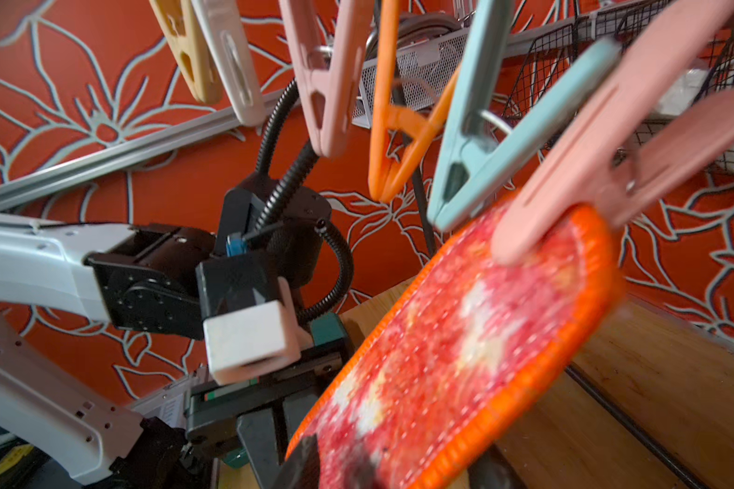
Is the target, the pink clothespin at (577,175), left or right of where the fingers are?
right
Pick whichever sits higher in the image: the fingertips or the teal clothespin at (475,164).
the teal clothespin at (475,164)
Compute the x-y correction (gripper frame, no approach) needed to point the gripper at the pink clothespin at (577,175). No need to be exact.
4 centimetres right, 8 centimetres up
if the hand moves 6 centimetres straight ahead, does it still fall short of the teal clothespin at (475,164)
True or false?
false
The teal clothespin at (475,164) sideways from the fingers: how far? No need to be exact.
2 centimetres right
